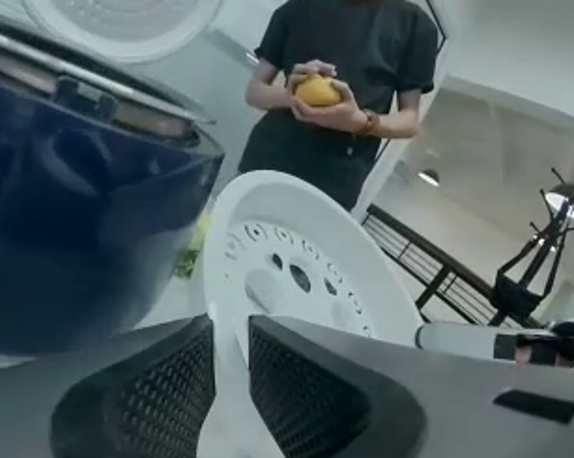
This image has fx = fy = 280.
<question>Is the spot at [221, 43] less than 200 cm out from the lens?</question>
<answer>yes</answer>
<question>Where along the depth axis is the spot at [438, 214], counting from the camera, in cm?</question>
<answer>Around 456.7 cm.</answer>
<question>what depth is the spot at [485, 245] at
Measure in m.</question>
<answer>It's 4.261 m away.</answer>
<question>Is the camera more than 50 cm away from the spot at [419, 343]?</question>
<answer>no</answer>
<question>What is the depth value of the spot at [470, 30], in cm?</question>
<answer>It's about 178.9 cm away.</answer>
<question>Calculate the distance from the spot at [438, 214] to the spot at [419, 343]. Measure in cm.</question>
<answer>497.5 cm</answer>
